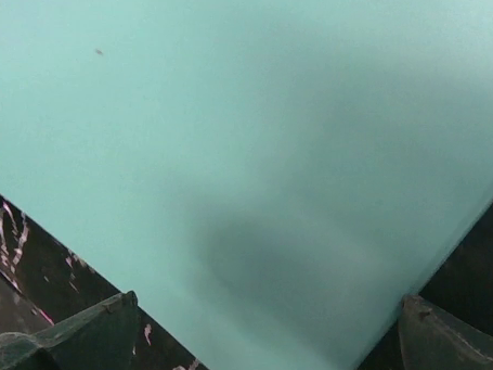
how far in front of the tool tip is the paper at x=260, y=141, along the approach
A) 0.034 m
B) 0.050 m
C) 0.023 m

B

